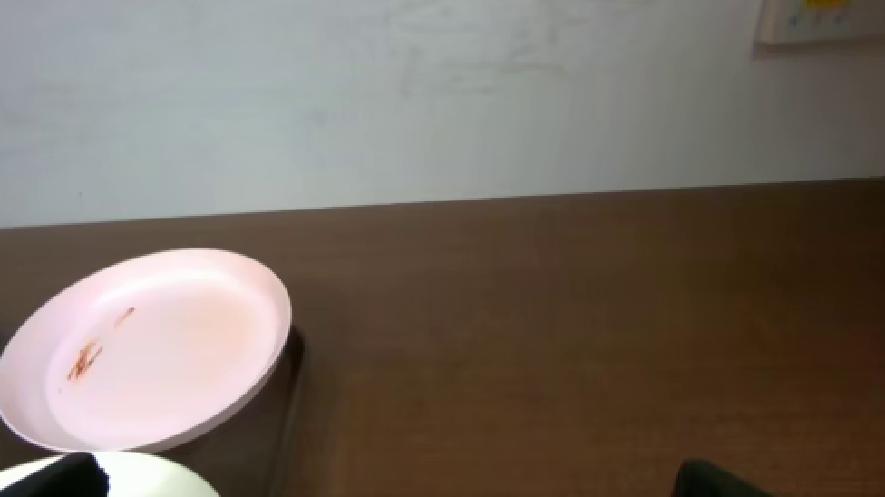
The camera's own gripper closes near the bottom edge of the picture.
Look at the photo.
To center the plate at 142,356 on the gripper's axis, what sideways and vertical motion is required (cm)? 16.7 cm to the left, then 14.8 cm down
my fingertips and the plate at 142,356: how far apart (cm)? ~34.7 cm
